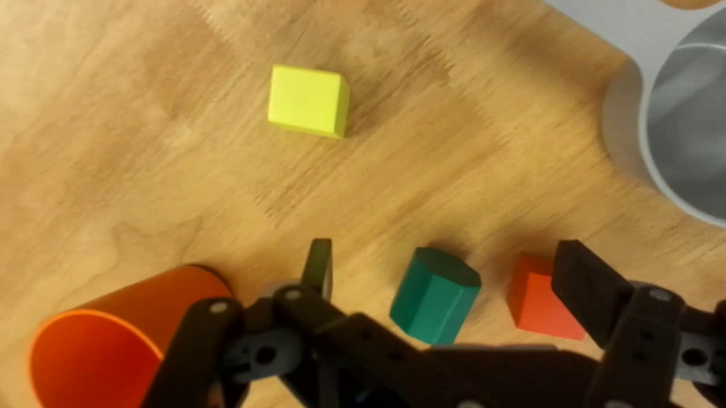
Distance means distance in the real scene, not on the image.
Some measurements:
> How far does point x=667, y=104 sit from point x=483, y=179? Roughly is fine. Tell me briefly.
I get 9 cm.
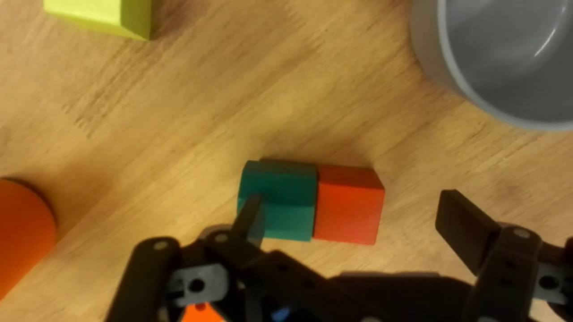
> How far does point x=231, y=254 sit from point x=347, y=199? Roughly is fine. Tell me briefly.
I get 8 cm.
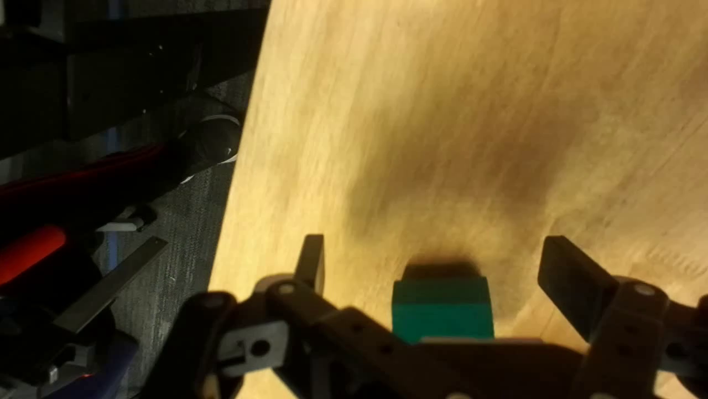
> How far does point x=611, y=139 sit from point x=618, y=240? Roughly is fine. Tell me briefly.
I get 4 cm.
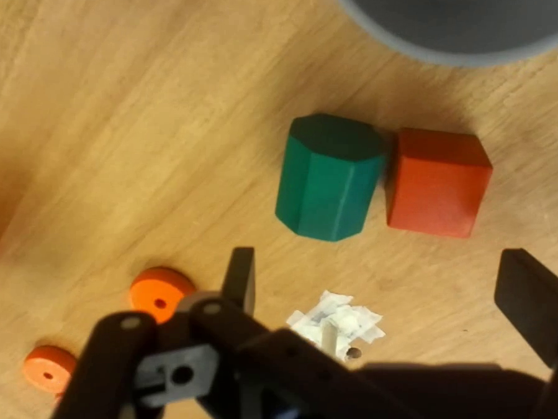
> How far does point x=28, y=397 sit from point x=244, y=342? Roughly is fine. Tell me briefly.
I get 33 cm.
